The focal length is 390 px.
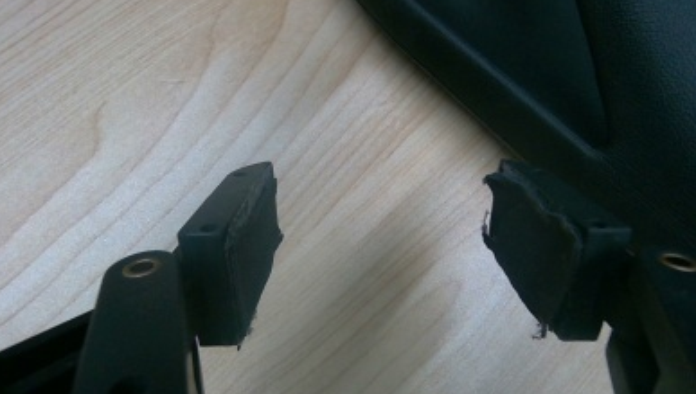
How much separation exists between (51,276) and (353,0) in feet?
0.48

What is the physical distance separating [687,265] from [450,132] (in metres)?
0.09

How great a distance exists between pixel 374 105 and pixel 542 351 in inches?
4.07

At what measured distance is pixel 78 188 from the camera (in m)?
0.14

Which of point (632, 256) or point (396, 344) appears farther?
point (396, 344)

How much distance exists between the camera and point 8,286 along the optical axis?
0.13 meters

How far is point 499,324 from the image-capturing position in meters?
0.13

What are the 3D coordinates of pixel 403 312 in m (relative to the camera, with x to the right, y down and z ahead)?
(0.019, 0.038, 0.129)

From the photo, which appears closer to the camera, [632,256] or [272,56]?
[632,256]

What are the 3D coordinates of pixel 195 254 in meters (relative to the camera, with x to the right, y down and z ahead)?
(-0.029, 0.011, 0.074)

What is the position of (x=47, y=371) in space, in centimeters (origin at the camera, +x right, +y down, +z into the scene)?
(-4.8, 2.8, 6.3)

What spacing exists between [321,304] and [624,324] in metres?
0.09

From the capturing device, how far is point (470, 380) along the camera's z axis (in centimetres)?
12.5

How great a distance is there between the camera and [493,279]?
132 mm

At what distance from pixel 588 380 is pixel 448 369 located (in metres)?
0.05

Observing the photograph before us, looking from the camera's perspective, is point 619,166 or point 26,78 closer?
point 619,166

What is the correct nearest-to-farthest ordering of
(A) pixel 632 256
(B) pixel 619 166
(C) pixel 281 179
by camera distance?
(A) pixel 632 256, (B) pixel 619 166, (C) pixel 281 179

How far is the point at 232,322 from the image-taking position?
0.08m

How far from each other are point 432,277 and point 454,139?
0.05 m

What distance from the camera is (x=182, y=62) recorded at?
146mm

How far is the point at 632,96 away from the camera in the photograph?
10.3 centimetres

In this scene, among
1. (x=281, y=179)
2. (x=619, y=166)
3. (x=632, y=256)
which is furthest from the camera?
(x=281, y=179)

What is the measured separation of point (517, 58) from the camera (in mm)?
126
